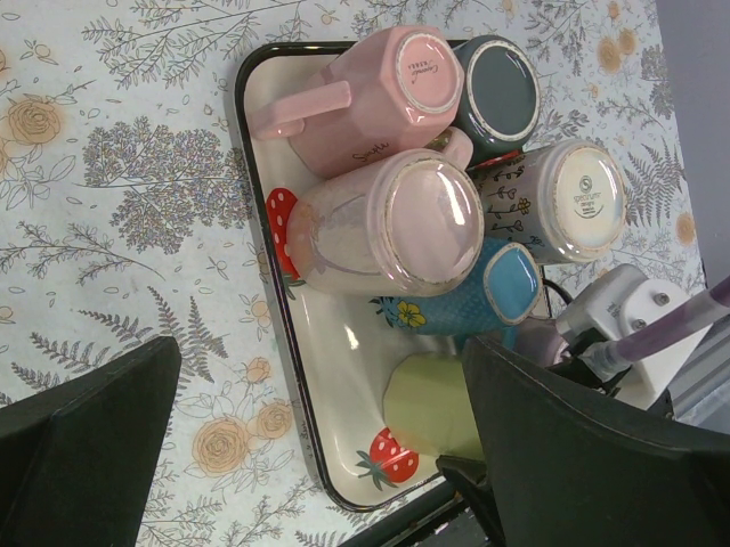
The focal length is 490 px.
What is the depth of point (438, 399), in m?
0.352
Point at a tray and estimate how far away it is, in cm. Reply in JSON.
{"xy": [343, 348], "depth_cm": 38.1}
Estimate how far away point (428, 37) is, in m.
0.282
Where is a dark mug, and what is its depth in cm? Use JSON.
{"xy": [497, 113], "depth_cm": 34.0}
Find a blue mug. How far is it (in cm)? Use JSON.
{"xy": [487, 304], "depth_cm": 31.3}
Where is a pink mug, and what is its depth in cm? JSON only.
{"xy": [373, 107], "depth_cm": 28.2}
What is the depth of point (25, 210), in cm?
28.9
